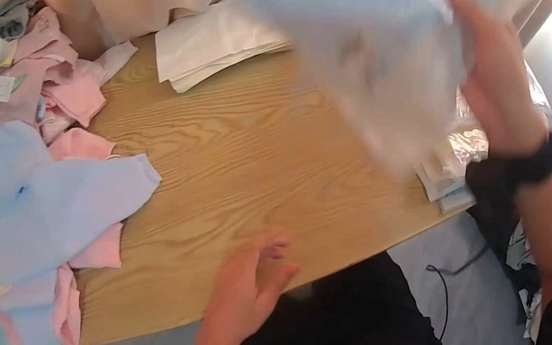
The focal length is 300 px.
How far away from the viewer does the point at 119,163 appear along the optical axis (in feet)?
1.393

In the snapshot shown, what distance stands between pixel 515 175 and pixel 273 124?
13.98 inches

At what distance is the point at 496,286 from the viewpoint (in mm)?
958

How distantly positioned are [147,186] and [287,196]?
0.215m

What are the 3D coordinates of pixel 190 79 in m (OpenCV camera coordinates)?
(-0.154, -0.163, 0.495)

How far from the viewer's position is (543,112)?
38.3 centimetres

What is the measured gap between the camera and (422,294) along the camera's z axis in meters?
1.025

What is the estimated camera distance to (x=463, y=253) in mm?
1112

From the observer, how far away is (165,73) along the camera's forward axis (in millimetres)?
490

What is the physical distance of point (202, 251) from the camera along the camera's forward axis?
0.396 metres

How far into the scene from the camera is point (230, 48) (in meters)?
0.496

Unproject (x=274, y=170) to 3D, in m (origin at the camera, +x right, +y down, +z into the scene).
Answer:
(-0.003, -0.003, 0.440)

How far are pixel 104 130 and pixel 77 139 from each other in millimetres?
67

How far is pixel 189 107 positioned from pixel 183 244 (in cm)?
23.3

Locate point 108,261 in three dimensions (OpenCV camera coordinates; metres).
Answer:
(-0.256, 0.130, 0.383)

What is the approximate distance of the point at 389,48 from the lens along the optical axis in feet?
0.584
